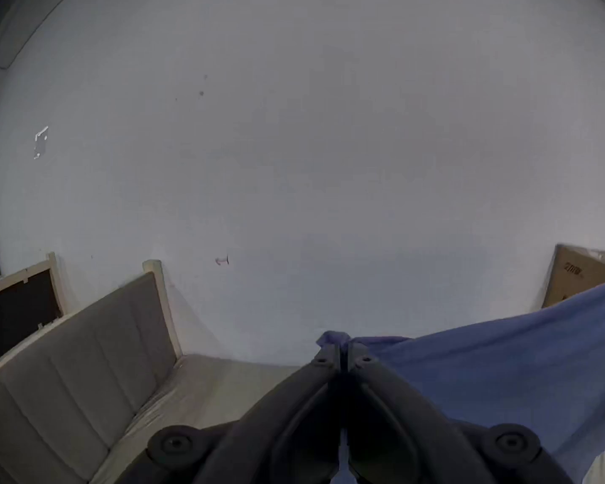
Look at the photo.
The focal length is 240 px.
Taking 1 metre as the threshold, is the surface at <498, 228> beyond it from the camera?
no

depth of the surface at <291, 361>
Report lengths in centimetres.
approx. 80.2 centimetres

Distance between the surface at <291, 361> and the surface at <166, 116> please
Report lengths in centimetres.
approx. 95.7 centimetres

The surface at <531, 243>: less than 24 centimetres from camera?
no

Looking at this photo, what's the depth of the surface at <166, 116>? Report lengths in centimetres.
approx. 67.1 centimetres

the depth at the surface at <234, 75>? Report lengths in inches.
approx. 24.3 inches

